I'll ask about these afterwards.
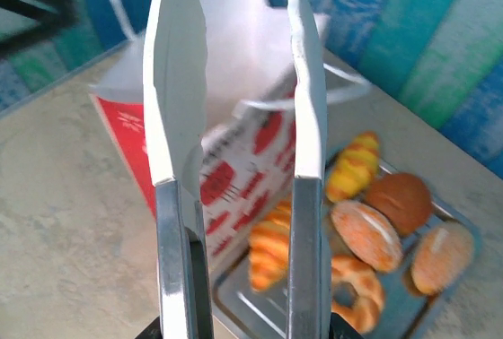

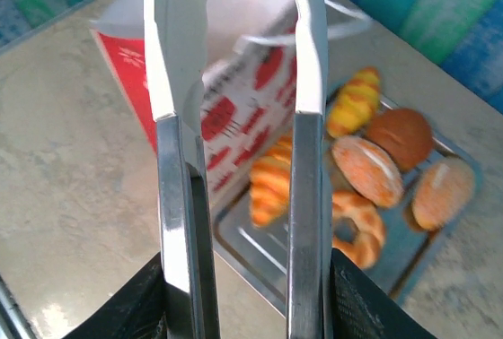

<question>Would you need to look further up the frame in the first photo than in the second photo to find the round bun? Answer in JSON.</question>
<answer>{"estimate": "no"}</answer>
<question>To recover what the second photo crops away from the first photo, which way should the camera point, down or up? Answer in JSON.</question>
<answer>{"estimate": "up"}</answer>
